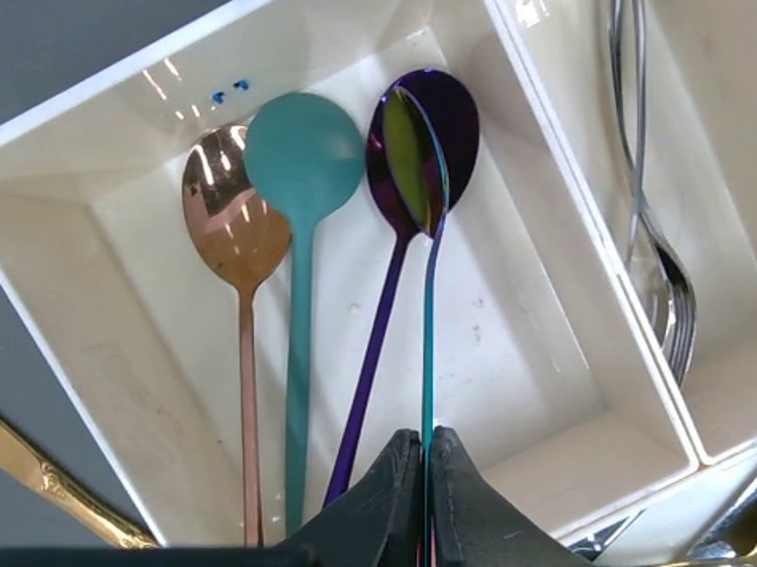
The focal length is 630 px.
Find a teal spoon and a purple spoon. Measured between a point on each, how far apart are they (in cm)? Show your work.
Teal spoon: at (304, 163), depth ~ 21.2 cm
Purple spoon: at (372, 363), depth ~ 22.2 cm
Difference in the image plane ~ 7.2 cm
Depth difference = 22.2 - 21.2 = 1.0 cm
Distance = sqrt(difference in the image plane**2 + depth difference**2) = sqrt(7.2**2 + 1.0**2) = 7.3 cm
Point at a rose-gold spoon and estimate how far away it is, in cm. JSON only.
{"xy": [240, 235], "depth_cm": 21.8}
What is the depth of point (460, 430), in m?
0.243
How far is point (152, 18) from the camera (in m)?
0.218
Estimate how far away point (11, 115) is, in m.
0.221
